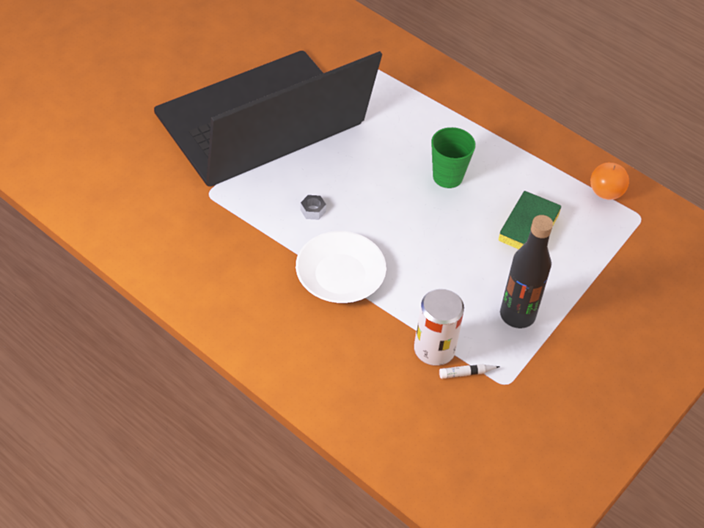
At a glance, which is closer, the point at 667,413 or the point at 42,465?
the point at 667,413

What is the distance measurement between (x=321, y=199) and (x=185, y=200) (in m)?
0.24

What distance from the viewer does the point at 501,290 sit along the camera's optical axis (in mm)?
1931

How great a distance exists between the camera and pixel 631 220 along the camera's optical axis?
2037mm

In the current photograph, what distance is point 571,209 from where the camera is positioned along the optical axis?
80.56 inches

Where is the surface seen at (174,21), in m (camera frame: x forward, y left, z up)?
(2.299, 0.351, 0.478)

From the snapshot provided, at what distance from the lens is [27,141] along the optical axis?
208.6 cm

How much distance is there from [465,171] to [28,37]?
2.931 ft

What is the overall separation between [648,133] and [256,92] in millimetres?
1661

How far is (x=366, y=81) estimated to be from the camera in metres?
2.02

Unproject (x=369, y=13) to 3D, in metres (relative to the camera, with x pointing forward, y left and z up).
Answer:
(2.341, -0.036, 0.503)

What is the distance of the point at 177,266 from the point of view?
6.332 ft

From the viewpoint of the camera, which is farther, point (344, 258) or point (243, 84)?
point (243, 84)

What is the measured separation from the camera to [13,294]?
2.99 metres

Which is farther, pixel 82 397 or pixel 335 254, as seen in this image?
pixel 82 397

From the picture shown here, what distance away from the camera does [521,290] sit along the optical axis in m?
1.81

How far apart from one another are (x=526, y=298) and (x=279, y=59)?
2.401 feet

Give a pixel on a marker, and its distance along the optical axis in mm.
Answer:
[466,370], 1814 mm

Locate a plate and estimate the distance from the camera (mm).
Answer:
(341,266), 1940 mm
